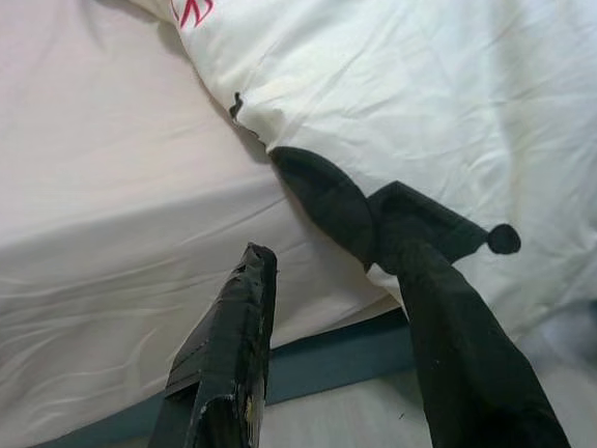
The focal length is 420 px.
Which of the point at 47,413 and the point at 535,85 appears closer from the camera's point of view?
the point at 535,85

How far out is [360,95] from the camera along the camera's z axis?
0.250 meters

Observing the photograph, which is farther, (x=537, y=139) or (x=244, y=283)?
(x=537, y=139)

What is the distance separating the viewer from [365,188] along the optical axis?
25.0cm

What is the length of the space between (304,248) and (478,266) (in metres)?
0.114

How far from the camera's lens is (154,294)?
0.997 feet

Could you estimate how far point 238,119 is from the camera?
0.950 ft

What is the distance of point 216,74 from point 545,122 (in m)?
0.212

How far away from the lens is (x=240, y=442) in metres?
0.066

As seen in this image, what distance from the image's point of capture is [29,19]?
476 millimetres

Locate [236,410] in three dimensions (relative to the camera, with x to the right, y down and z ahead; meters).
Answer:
(-0.009, 0.028, 0.063)

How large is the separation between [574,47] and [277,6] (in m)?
0.181

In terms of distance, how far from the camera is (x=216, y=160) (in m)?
0.291

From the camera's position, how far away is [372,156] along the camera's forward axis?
0.803ft

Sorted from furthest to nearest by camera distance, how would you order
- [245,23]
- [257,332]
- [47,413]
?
1. [47,413]
2. [245,23]
3. [257,332]

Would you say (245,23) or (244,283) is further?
(245,23)

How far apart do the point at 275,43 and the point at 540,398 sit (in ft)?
0.836

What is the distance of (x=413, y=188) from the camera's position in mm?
244

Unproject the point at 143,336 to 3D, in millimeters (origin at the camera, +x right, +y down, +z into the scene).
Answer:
(-122, 88, 331)

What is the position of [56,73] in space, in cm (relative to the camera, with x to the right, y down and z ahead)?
(-22.9, -14.3, 39.4)

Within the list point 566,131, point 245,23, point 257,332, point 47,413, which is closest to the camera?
point 257,332

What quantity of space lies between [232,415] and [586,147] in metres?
0.251

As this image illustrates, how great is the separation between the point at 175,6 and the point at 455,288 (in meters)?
0.318
